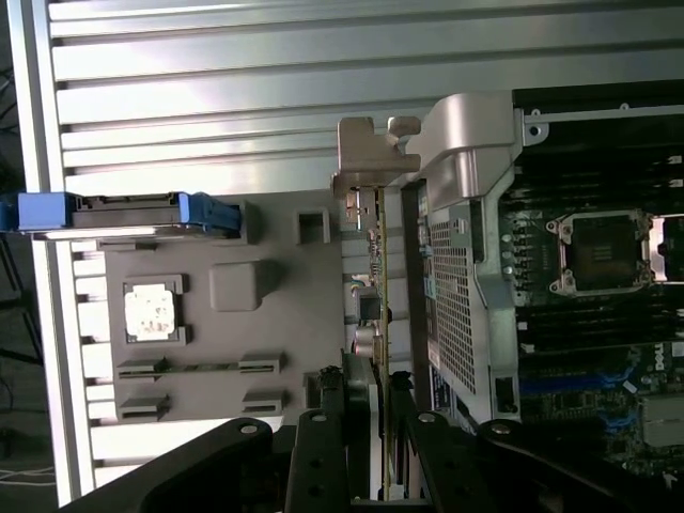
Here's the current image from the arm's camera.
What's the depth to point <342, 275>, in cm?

39.9 cm.

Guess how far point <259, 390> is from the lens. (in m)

0.394 m.

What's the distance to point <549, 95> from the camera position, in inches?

8.9 in.

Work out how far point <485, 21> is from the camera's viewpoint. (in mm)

391 mm.

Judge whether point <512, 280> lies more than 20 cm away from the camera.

Yes.

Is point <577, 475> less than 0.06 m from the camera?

No.

